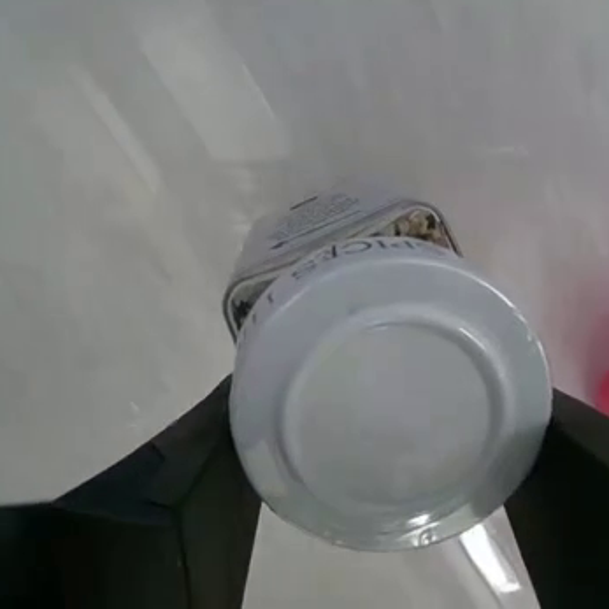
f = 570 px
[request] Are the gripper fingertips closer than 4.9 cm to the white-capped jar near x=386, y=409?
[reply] Yes.
